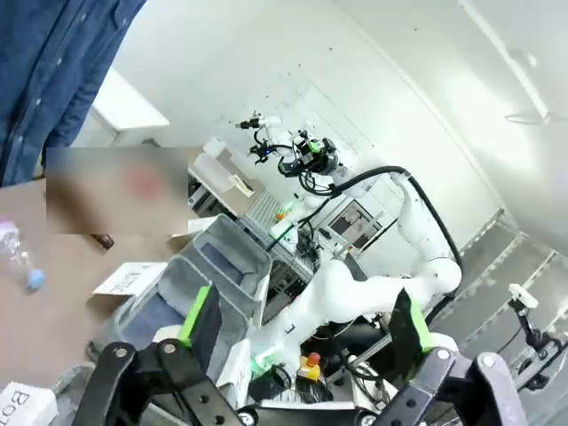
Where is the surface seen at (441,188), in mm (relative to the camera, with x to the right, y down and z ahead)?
(1765, -326, 3330)

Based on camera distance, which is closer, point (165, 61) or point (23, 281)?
point (23, 281)

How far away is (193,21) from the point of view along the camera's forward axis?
2.96m

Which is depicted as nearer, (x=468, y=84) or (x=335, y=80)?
(x=468, y=84)

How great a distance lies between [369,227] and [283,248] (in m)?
1.16

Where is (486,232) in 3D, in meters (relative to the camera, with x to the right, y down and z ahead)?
(2.477, 0.189, 3.413)

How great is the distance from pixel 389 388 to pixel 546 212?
2567 mm

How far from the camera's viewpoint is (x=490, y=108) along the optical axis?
7.941 ft

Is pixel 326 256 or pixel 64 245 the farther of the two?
pixel 326 256

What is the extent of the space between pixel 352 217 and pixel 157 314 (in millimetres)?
2341

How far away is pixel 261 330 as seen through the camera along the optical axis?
0.98 meters

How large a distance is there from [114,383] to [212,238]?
3.016ft

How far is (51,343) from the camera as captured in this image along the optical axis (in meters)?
0.36

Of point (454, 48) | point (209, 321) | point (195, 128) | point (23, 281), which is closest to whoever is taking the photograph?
point (209, 321)

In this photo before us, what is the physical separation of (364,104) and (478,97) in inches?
46.94

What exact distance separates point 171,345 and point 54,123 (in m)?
0.66

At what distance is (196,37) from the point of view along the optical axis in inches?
119.20

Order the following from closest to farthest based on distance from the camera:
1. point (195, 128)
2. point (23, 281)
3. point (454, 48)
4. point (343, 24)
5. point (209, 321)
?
point (209, 321)
point (23, 281)
point (454, 48)
point (343, 24)
point (195, 128)

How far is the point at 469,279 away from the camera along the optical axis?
3.13 meters

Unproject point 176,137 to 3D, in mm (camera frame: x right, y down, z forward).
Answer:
(-1224, -904, 3405)

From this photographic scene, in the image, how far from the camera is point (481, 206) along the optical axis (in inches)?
132.44

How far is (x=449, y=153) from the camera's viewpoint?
321.8 centimetres

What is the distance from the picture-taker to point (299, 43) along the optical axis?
3036 mm
